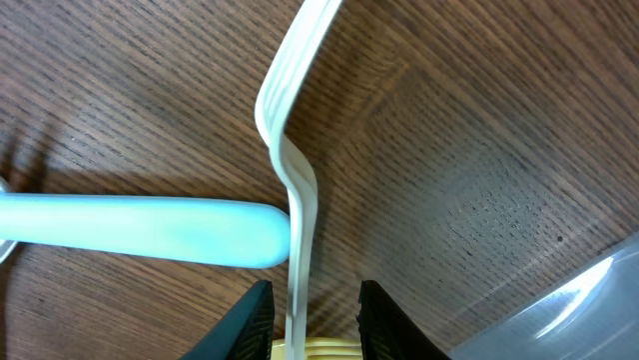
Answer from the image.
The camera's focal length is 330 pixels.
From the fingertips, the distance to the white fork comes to 2.5 in.
